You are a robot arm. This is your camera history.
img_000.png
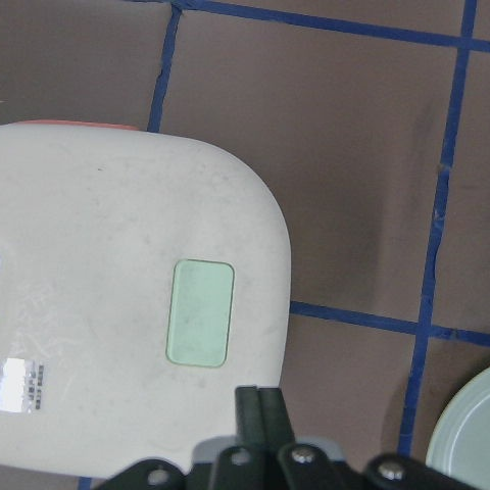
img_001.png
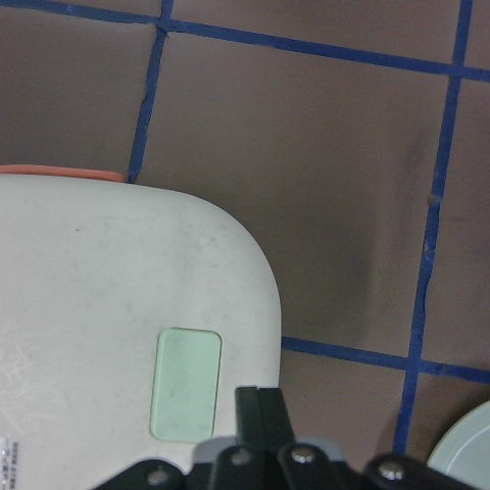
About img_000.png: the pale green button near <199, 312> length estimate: 4.4 centimetres.
